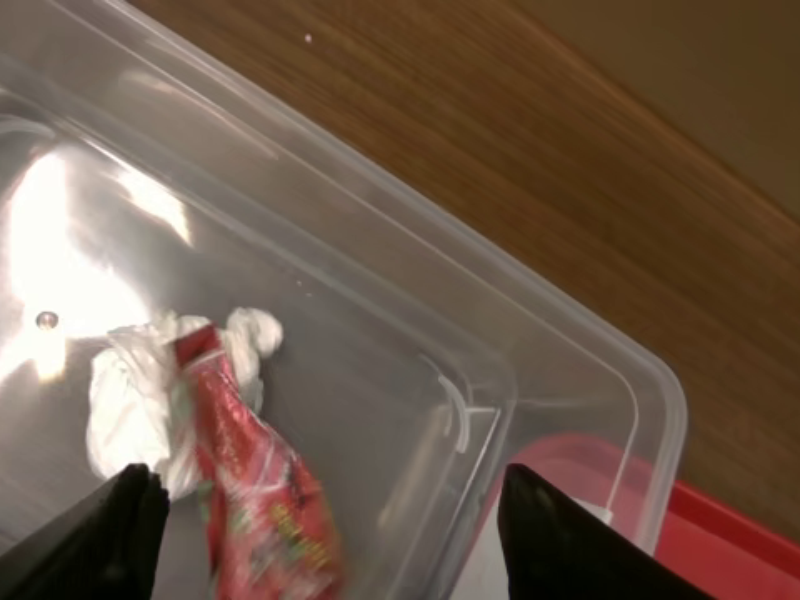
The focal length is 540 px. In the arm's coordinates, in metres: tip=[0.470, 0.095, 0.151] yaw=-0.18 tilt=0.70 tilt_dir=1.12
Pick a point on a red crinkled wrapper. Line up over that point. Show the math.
Red crinkled wrapper: pixel (257, 490)
Going straight down, the gripper lands at: (265, 454)
Error right in the picture ≈ -0.003 m
Error up in the picture ≈ -0.013 m
Picture right, in the arm's axes = (cos(yaw), sin(yaw)) = (cos(-0.18), sin(-0.18)) = (0.984, -0.179)
Picture up, in the arm's axes = (-sin(yaw), cos(yaw)) = (0.179, 0.984)
Move = error right × picture right + error up × picture up = -0.003 × (0.984, -0.179) + (-0.013) × (0.179, 0.984) = (-0.005, -0.012) m
Target = tip + move = (0.470, 0.095) + (-0.005, -0.012) = (0.465, 0.083) m
Length of the move = √((-0.005)² + (-0.012)²) = 0.013 m
Lined up already (within 0.02 m)? 0.013 < 0.02, so yes
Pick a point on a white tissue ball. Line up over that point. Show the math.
White tissue ball: pixel (140, 409)
Going straight down, the gripper lands at: (265, 454)
Error right in the picture ≈ -0.047 m
Error up in the picture ≈ 0.016 m
Picture right, in the arm's axes = (cos(yaw), sin(yaw)) = (cos(-0.18), sin(-0.18)) = (0.984, -0.179)
Picture up, in the arm's axes = (-sin(yaw), cos(yaw)) = (0.179, 0.984)
Move = error right × picture right + error up × picture up = -0.047 × (0.984, -0.179) + 0.016 × (0.179, 0.984) = (-0.043, 0.024) m
Target = tip + move = (0.470, 0.095) + (-0.043, 0.024) = (0.427, 0.119) m
Length of the move = √((-0.043)² + 0.024²) = 0.049 m
Lined up already (within 0.02 m)? 0.049 ≥ 0.02, so no
